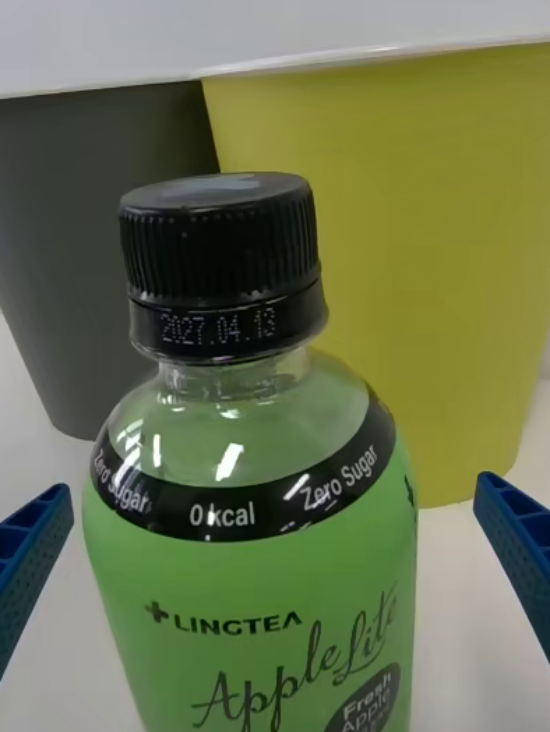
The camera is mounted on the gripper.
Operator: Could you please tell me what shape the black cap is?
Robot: The black cap is a short cylinder with ridged sides.
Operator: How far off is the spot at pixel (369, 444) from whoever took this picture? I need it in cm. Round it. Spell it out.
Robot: Twelve centimetres
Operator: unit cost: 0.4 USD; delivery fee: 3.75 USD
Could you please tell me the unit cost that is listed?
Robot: 0.4 USD
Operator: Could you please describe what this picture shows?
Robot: A green LINGTEA Apple Lite bottle with a black cap stands between two blue gripper fingers, with a dark grey and a yellow-green tapered object behind it on a white surface.
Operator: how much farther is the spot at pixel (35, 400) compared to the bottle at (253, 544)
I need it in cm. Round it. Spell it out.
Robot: Thirty-five centimetres
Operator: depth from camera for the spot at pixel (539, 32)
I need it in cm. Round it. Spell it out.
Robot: Thirty-two centimetres
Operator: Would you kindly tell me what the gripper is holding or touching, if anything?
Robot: The gripper does not appear to be holding or touching anything.
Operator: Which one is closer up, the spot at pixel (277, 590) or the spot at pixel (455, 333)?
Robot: The spot at pixel (277, 590)
